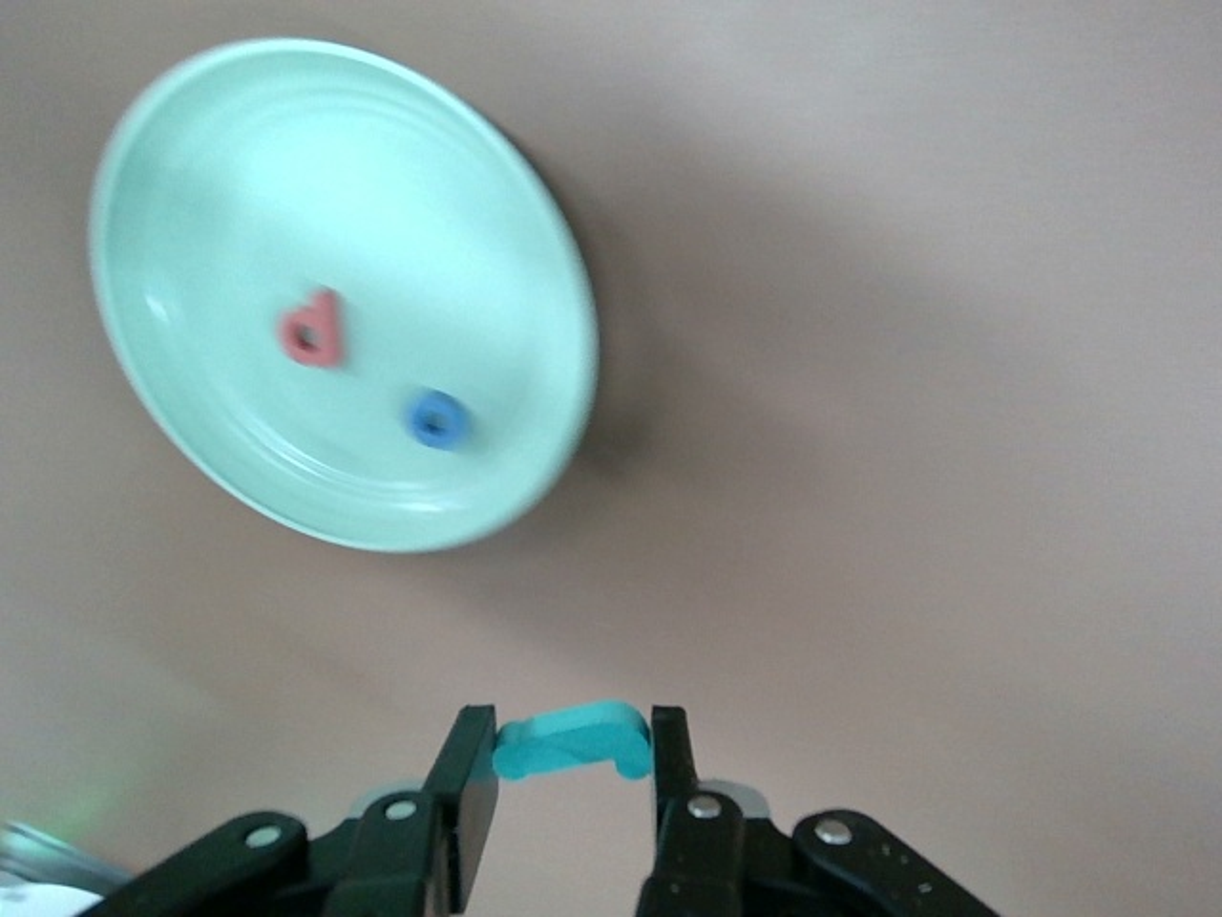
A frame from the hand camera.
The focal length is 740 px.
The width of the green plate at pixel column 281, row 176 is 202 mm.
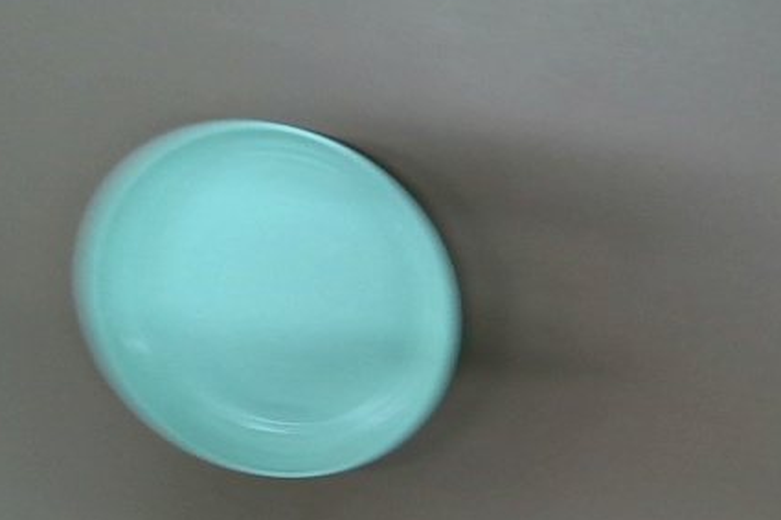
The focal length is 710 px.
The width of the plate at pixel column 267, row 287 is 201 mm.
